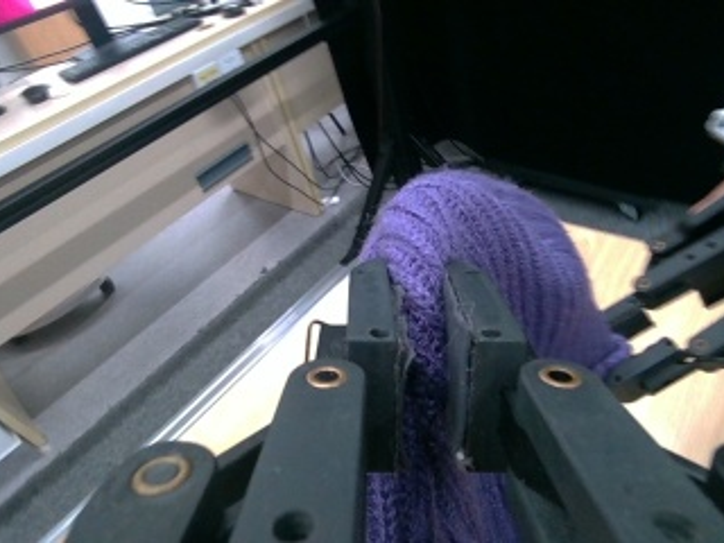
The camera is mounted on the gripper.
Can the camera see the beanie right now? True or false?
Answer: True
